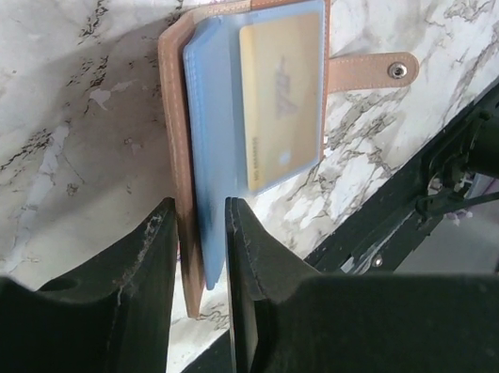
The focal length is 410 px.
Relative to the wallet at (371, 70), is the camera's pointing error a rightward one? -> No.
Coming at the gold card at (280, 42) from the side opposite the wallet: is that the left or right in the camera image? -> Left.
